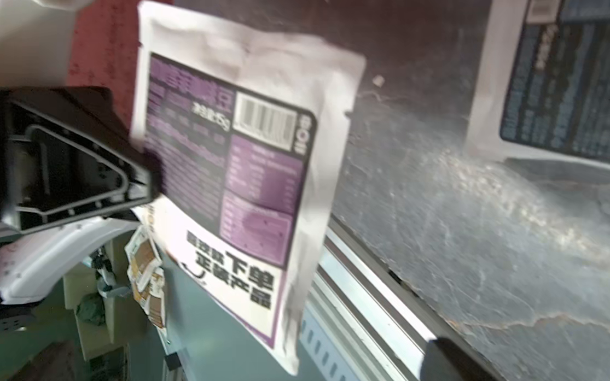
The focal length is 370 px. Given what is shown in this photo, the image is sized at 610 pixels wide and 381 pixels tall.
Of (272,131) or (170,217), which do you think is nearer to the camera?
(272,131)

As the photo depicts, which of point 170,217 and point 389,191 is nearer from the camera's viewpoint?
point 170,217

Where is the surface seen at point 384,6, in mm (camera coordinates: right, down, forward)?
(52, -117, 251)

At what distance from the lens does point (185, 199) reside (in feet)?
0.472

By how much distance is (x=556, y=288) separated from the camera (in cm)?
20.8

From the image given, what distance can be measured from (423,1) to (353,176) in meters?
0.124

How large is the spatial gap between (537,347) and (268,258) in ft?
0.548

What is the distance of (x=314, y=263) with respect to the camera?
129mm

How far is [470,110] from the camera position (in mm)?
222

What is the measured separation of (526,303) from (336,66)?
17.9 centimetres

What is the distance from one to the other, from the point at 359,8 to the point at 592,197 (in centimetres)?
17.1

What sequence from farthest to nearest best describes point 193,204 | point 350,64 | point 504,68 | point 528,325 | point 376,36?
point 376,36, point 528,325, point 504,68, point 193,204, point 350,64

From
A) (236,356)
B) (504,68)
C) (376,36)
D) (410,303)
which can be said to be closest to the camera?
(504,68)

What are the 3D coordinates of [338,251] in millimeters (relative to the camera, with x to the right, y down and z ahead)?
(26, 46, 328)

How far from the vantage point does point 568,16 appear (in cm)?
17.3

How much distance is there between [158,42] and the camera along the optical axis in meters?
0.131

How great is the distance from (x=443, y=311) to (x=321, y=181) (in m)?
0.181

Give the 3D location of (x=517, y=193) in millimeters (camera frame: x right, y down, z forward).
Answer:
(106, 0, 212)

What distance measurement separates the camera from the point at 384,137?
27.0 centimetres

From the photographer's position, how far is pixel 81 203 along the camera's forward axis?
0.161m

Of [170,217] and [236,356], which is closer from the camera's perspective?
[170,217]

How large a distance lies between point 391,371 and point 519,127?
7.62 inches

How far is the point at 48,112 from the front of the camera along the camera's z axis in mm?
149
